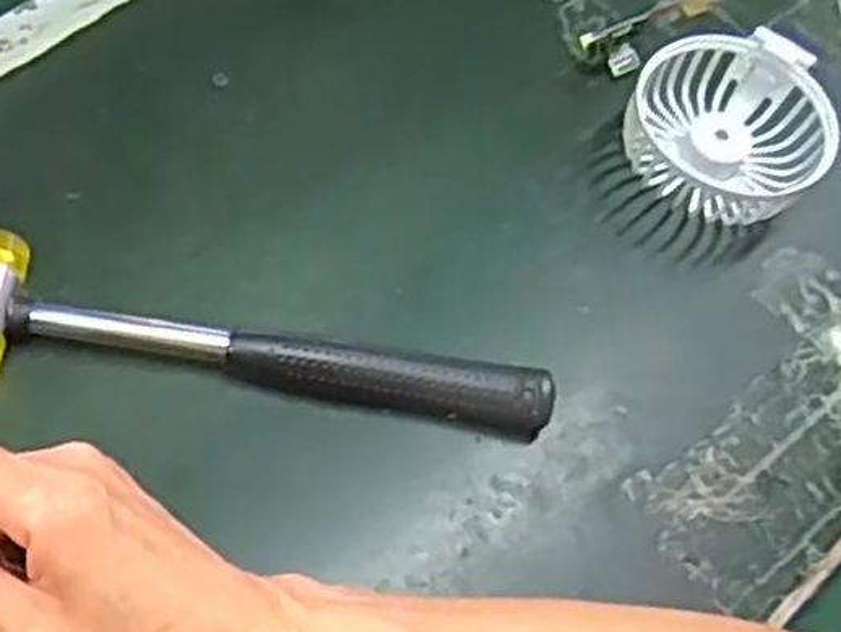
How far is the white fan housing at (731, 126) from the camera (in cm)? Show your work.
Edge pixels: (621, 126), (840, 126)
True size ~ 10.2 cm
Apparent size = 840 - 621 = 219 px
Focal length ~ 1090 px
Depth = focal length * true size / apparent size = 1090 * 10.2 / 219 = 50.8 cm
